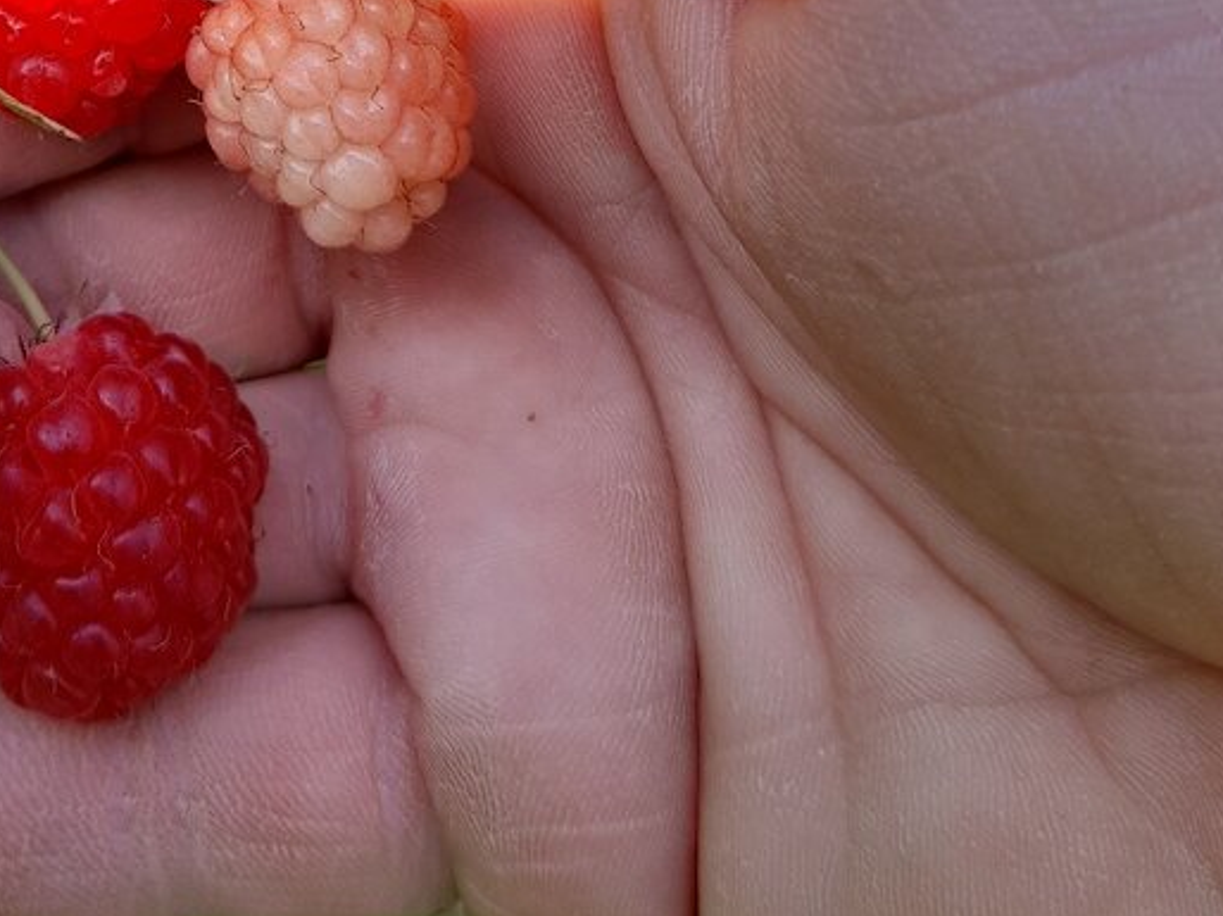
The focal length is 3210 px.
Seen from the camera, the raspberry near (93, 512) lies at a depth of 0.169 m.
